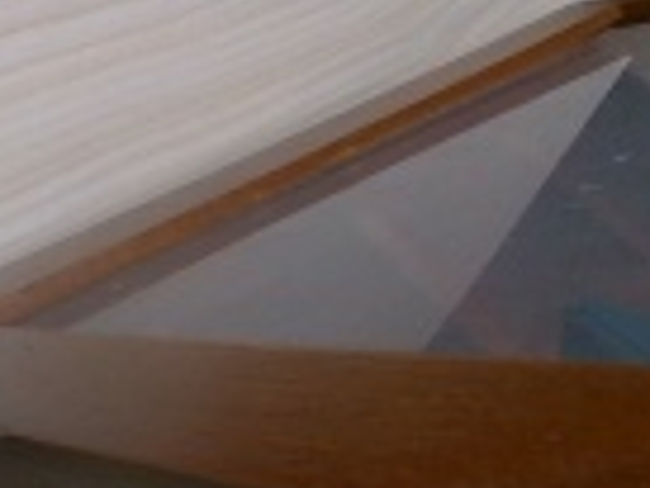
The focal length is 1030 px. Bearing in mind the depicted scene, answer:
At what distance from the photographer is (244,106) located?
0.328 metres

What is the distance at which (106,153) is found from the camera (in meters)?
0.288

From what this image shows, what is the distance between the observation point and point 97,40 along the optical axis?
31.9 cm

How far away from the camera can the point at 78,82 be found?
0.991ft

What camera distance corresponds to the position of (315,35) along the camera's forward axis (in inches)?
14.64

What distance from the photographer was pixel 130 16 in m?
0.335
